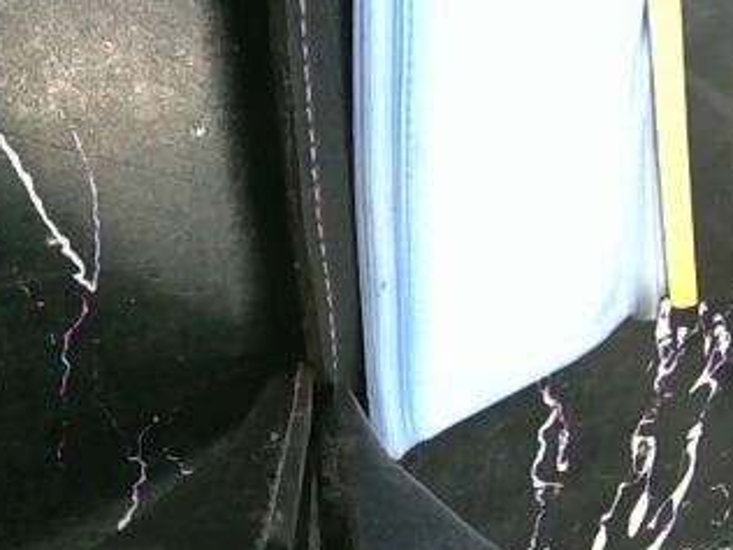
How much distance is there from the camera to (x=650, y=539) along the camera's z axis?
0.858ft

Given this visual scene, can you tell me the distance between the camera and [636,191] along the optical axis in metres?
0.174

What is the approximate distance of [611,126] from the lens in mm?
160

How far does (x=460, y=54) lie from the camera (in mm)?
129

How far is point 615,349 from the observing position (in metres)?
0.209

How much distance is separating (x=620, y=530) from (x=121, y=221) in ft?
0.585

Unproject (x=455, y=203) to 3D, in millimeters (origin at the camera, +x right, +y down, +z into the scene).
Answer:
(14, -11, 141)

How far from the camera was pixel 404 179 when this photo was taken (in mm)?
132

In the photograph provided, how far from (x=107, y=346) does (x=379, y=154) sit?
1.88 inches

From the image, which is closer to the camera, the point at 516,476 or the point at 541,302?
the point at 541,302

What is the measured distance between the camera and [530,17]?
0.446 ft

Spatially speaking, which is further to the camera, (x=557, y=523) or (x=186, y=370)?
(x=557, y=523)

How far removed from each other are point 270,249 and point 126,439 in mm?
37

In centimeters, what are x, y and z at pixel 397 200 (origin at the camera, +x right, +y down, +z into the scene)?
(0.4, -1.1, 13.3)

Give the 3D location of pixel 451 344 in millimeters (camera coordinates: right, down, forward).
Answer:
(14, 12, 153)

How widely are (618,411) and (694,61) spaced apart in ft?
0.300

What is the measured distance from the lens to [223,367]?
144 mm

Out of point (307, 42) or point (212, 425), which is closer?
point (307, 42)

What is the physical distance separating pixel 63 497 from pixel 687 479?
7.30 inches

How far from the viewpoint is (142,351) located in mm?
134

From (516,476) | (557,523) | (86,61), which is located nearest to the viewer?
(86,61)

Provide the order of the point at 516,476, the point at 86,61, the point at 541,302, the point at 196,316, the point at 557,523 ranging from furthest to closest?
1. the point at 557,523
2. the point at 516,476
3. the point at 541,302
4. the point at 196,316
5. the point at 86,61
